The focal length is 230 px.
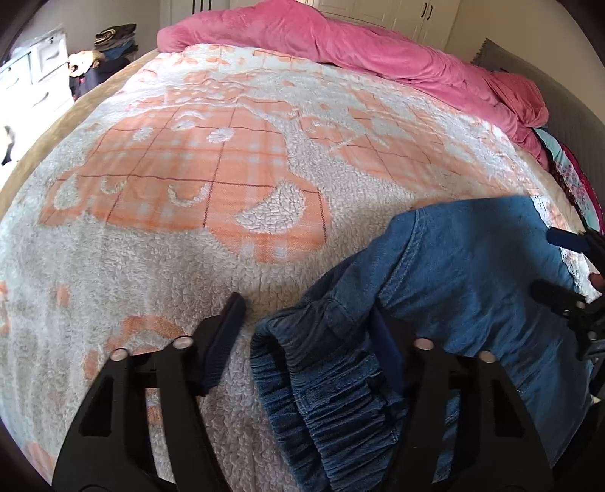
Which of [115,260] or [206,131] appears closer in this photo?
[115,260]

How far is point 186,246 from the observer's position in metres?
0.12

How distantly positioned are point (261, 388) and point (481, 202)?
0.853 ft

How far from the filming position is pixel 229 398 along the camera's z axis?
0.278 ft

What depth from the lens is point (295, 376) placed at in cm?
8.1

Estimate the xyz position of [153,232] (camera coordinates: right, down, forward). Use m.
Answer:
(-0.091, -0.005, 0.121)

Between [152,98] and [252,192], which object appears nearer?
[252,192]

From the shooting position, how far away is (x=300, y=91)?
0.28 meters

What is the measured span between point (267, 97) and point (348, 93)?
0.14 meters

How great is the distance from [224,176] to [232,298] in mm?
94

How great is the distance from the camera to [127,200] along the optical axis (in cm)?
13.0

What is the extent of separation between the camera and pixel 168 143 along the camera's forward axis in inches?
6.73

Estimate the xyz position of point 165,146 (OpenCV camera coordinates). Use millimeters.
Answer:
(-122, -84, 168)

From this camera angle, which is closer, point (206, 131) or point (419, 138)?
point (206, 131)

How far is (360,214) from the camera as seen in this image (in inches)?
6.27

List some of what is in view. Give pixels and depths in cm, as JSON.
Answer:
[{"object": "fleecy peach-and-white bed blanket", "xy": [188, 226], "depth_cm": 12.9}, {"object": "gathered elastic waistband", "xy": [374, 365], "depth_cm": 8.8}]

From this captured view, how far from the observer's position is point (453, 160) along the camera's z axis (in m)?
0.26

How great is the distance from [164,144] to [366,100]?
298 millimetres
